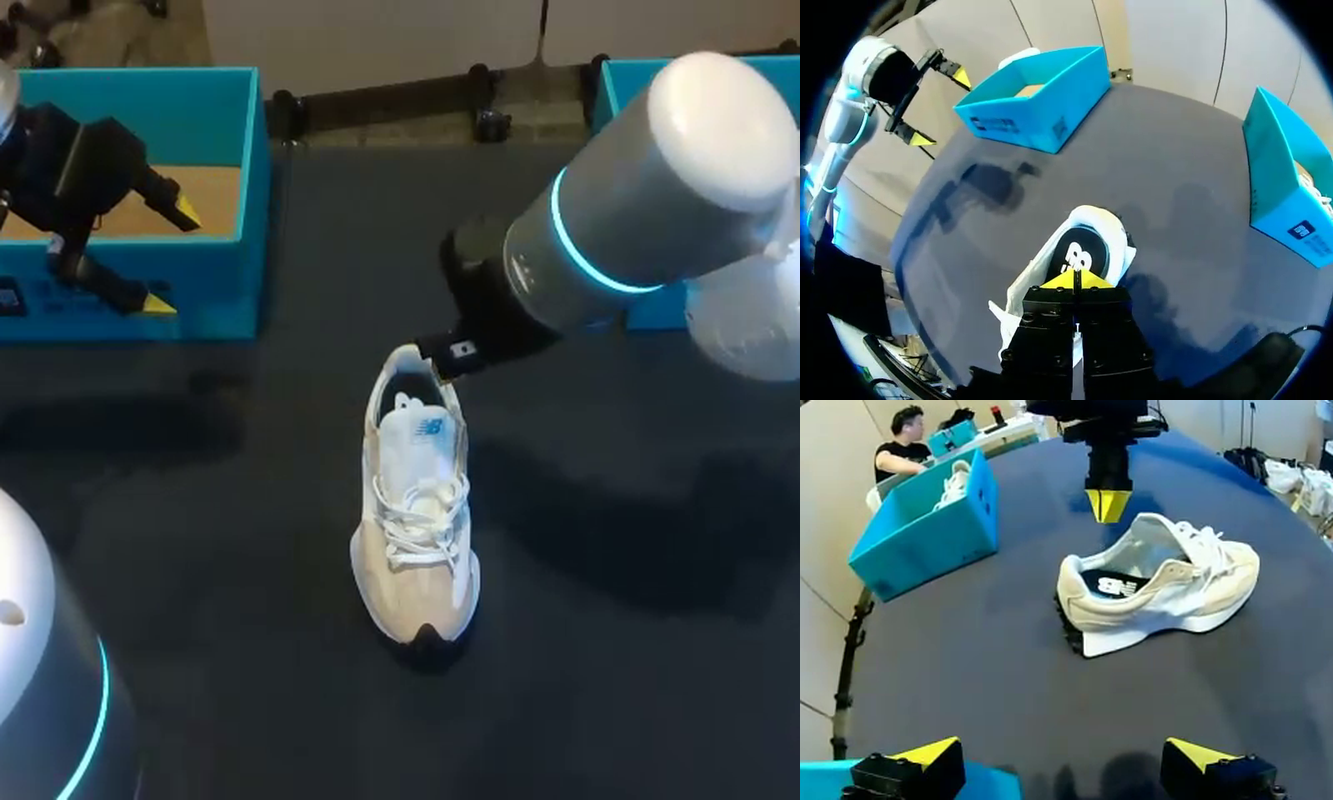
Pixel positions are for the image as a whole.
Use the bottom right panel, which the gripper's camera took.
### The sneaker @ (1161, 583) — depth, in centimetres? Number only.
27.9

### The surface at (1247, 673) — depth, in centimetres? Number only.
28.4

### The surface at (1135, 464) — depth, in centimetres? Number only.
67.5

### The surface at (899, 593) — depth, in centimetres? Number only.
55.1

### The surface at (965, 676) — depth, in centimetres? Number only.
37.7

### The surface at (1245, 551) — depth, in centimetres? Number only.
32.1

